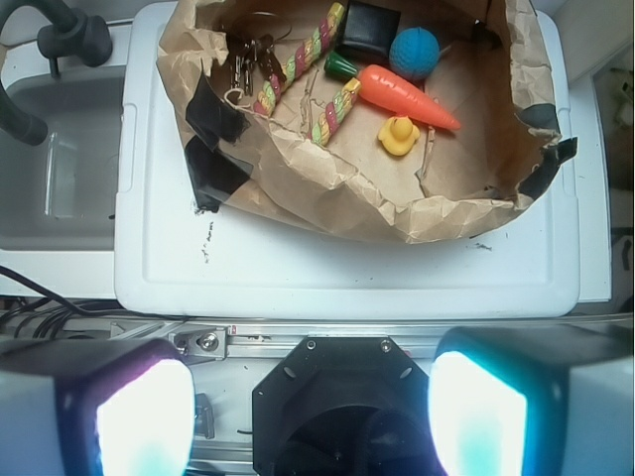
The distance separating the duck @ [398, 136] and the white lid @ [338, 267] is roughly 11.7 centimetres.
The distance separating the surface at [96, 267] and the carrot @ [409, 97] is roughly 30.4 centimetres.
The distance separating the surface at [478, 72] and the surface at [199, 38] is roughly 23.7 centimetres.
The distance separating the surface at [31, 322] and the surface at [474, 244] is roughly 40.1 centimetres.
